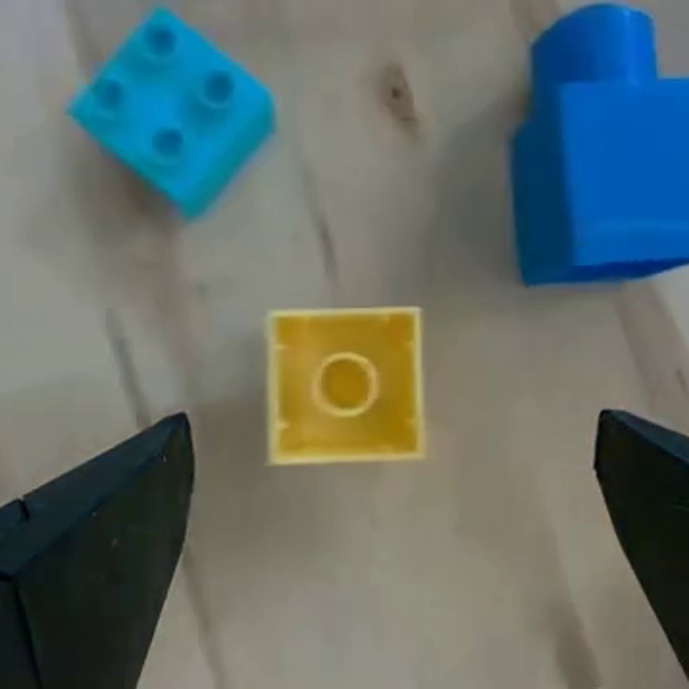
If the light-blue block near (174, 104) is tapped gently on its right side as the camera sees it, so it shifts a bit, are the small yellow block near (347, 387) and the light-blue block near (174, 104) further apart or closer together afterwards? further apart
To put the blue block near (616, 162) at the image centre by turning the camera, should the camera turn right or left? right
From the camera's view, which of left or right makes the statement 'the light-blue block near (174, 104) lies to the ___ of the blue block near (616, 162)' untrue? right
